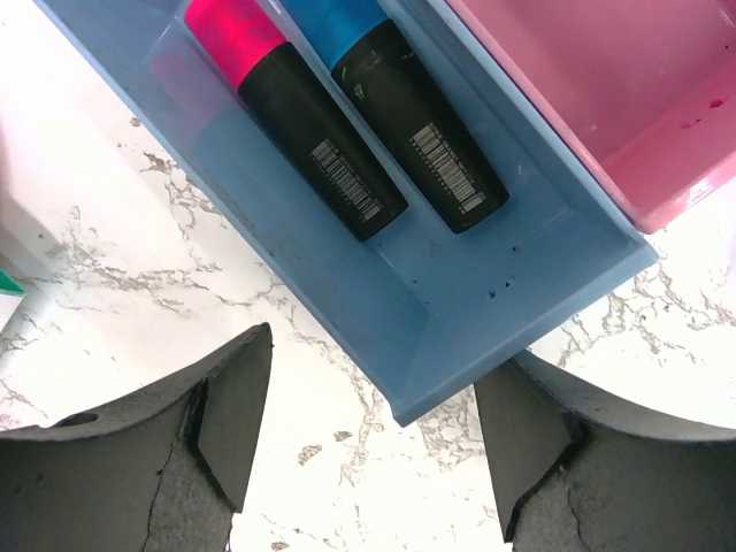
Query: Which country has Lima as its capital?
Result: Peru
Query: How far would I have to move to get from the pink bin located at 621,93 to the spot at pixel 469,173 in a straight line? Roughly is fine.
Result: 6cm
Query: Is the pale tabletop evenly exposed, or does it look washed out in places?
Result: The tabletop looks very bright and washed out in places.
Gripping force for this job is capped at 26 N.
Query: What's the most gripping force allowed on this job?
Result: 26 N
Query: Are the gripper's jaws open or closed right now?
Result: The gripper is open, with a wide gap between its two jaws.
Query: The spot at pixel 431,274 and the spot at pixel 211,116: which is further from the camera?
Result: The spot at pixel 431,274
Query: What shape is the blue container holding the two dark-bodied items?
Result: Rectangular with sloping sides
